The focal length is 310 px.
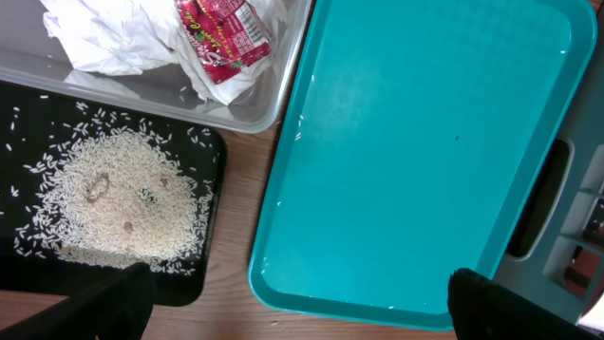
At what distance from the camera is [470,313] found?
84 millimetres

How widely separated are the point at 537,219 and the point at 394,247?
17.5cm

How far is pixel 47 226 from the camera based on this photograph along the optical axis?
308mm

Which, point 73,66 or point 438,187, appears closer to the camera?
point 73,66

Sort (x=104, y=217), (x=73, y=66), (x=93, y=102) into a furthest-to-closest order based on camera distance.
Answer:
(x=104, y=217), (x=93, y=102), (x=73, y=66)

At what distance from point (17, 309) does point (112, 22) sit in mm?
314

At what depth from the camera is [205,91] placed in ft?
0.886

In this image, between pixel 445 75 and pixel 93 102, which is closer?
pixel 93 102

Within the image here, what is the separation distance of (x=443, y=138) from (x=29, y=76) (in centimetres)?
36.3

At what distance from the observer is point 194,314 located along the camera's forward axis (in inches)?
14.11

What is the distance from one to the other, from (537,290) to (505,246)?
56 millimetres

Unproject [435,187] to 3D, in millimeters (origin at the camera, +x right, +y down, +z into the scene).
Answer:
(156, 21, 359)

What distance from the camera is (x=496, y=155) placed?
1.180 ft

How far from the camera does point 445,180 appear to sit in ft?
1.178

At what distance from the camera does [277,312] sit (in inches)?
14.71

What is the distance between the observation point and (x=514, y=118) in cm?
35.2

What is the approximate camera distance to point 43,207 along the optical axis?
0.302 meters

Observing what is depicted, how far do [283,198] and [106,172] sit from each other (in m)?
0.178

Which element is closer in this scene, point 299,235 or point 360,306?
point 299,235

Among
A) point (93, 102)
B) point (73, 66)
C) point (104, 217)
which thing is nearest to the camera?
point (73, 66)

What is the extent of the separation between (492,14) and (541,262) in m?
0.283

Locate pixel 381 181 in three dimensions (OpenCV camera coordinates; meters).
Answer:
(0.090, 0.013, 0.348)

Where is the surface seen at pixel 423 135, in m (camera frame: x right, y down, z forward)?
(0.134, -0.038, 0.342)
